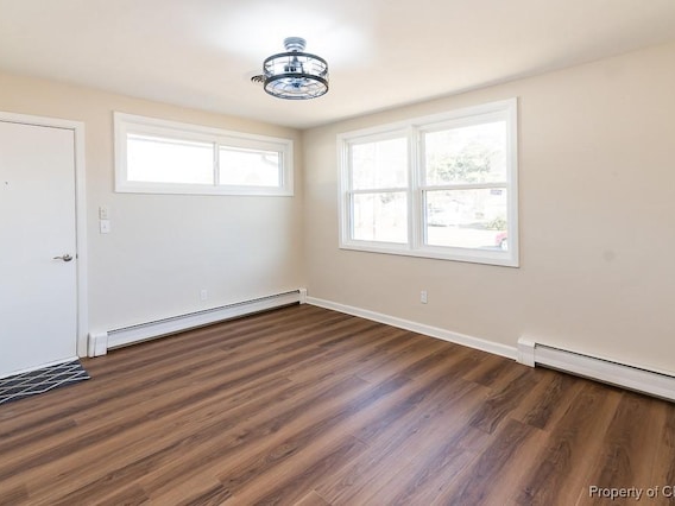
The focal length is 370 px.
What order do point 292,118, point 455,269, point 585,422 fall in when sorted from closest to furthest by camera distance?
1. point 585,422
2. point 455,269
3. point 292,118

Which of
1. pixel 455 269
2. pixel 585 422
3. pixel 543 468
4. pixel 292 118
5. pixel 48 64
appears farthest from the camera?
pixel 292 118

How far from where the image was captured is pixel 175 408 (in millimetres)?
2538

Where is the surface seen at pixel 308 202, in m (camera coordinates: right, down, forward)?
(-0.41, -0.71, 5.26)

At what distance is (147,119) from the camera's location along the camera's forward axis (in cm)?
375

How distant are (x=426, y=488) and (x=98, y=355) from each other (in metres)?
3.13

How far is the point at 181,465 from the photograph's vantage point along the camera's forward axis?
1.97m

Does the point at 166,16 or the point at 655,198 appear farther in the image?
the point at 655,198

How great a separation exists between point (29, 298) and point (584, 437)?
4205 millimetres

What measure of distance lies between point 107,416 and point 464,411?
235cm

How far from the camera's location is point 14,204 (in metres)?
3.02

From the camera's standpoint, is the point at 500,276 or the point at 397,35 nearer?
the point at 397,35

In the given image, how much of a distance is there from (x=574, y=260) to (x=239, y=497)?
287 cm

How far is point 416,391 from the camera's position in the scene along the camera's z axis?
2760 mm

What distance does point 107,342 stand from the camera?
3.54m

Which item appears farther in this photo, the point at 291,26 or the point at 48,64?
the point at 48,64

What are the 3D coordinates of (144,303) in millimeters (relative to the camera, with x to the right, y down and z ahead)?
(-2001, 524, 3850)

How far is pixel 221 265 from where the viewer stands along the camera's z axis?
14.6ft

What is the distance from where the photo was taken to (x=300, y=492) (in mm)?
1778

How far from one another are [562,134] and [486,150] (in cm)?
67

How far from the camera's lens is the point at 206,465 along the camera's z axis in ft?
6.46

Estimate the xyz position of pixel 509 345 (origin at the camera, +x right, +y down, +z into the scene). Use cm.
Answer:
(155, 83, 339)

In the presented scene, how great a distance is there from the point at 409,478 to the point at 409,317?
2.36 m
